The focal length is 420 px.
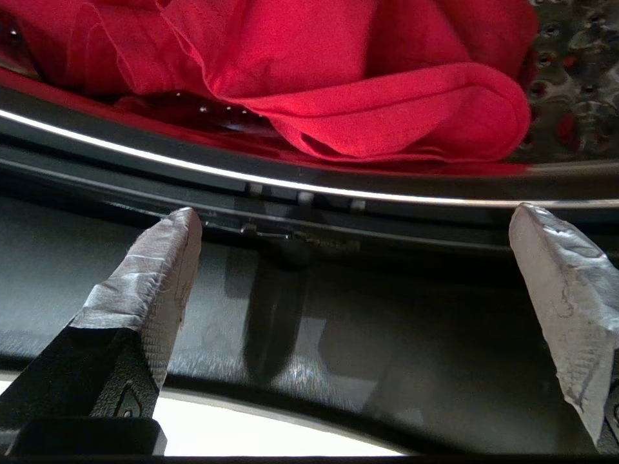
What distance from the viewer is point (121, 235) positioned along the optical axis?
0.17m

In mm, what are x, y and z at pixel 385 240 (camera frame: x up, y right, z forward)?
(-3, 29, 156)

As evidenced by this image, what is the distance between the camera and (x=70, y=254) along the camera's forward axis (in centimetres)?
16.6

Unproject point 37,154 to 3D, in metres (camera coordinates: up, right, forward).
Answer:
(0.029, -0.104, 0.161)

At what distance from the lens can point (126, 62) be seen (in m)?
0.20

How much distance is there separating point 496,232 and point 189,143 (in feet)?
0.40

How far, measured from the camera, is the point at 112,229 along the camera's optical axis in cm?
17.2

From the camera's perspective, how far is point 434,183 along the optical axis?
0.15 metres

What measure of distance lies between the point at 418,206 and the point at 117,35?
0.16 metres

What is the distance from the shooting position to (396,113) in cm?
16.2

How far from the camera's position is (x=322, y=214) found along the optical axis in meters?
0.16

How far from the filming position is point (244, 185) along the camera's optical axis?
0.17m

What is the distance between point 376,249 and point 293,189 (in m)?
0.04

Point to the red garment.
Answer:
(360, 83)

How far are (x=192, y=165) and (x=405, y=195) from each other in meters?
0.09
